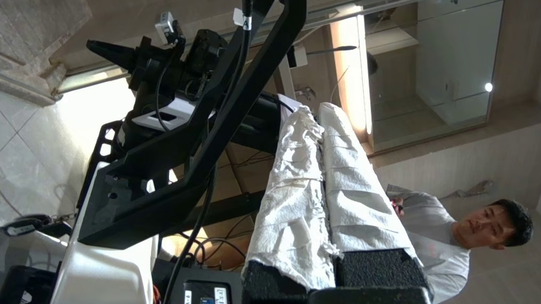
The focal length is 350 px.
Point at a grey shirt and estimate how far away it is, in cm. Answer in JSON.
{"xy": [427, 220], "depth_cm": 143.3}
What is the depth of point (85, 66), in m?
1.232
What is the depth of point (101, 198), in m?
0.337
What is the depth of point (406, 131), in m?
2.060
